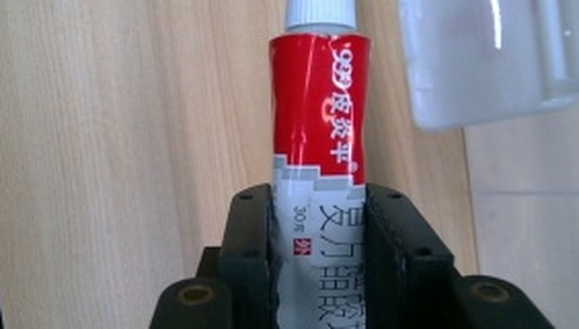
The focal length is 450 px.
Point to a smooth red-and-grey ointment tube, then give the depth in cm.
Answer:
[319, 138], 9.2 cm

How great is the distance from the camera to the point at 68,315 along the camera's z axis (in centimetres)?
19.3

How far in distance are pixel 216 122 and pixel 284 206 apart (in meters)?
0.12

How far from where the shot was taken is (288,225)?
0.306 ft

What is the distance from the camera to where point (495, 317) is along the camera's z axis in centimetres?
6.5

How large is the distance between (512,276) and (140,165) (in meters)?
0.18

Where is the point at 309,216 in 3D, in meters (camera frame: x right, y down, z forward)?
(0.004, 0.011, 0.092)

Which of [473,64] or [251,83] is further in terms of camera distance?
[251,83]

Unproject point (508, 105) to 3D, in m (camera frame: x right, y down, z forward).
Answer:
(0.065, -0.017, 0.135)

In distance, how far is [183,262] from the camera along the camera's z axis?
7.81 inches

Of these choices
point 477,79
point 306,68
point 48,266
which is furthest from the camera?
point 48,266

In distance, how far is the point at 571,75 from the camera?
4.71 inches

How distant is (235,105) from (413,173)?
0.09 m

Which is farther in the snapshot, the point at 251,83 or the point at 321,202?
the point at 251,83

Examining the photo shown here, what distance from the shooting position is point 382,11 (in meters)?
0.21

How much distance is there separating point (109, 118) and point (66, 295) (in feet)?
0.27

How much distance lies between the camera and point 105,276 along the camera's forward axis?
0.641 feet

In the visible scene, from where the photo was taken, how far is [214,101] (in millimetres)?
203
